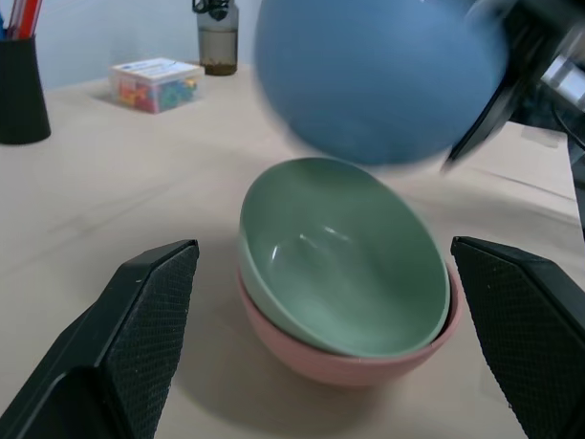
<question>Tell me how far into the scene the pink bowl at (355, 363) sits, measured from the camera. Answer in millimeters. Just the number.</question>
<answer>164</answer>
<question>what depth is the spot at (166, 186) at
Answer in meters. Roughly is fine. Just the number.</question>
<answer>0.42</answer>
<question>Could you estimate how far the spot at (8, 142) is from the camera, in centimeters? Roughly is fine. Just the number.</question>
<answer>49</answer>
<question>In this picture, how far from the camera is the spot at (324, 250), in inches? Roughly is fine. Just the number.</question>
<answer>11</answer>
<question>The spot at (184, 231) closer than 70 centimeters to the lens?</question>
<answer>Yes</answer>
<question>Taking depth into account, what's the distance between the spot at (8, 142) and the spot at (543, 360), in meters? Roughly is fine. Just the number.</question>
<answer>0.61</answer>
